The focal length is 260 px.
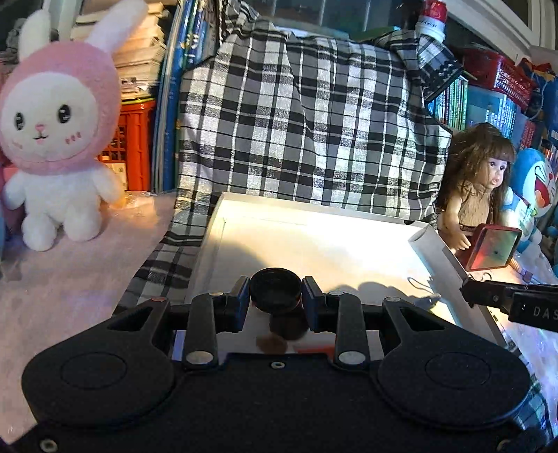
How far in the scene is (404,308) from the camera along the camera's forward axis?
8.4 centimetres

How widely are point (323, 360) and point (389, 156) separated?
0.339m

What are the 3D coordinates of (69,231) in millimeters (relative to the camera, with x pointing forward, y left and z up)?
(232, 241, -14)

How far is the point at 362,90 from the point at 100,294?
0.393 meters

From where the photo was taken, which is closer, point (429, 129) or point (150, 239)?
point (150, 239)

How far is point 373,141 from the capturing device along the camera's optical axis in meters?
0.334

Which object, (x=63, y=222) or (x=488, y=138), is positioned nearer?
(x=63, y=222)

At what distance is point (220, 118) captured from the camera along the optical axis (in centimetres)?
29.4

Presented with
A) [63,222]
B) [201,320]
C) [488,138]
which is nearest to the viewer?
[201,320]

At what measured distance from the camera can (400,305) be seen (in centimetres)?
8.6

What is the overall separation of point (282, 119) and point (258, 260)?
0.171 m

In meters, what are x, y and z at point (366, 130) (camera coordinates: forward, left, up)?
(0.331, -0.123, 0.122)

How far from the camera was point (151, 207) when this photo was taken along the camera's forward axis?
32.6 centimetres

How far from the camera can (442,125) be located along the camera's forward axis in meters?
0.311

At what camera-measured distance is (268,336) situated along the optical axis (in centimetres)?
18.9

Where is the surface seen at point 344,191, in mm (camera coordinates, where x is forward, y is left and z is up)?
(342, -90, 37)

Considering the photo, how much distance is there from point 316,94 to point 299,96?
27 millimetres

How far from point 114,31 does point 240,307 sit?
301 millimetres

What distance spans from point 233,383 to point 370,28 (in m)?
0.756

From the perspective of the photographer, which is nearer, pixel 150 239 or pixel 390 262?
pixel 150 239

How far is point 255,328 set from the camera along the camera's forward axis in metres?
0.197

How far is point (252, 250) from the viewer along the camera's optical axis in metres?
0.277

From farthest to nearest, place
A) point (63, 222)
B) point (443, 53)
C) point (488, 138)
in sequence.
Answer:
point (488, 138)
point (443, 53)
point (63, 222)
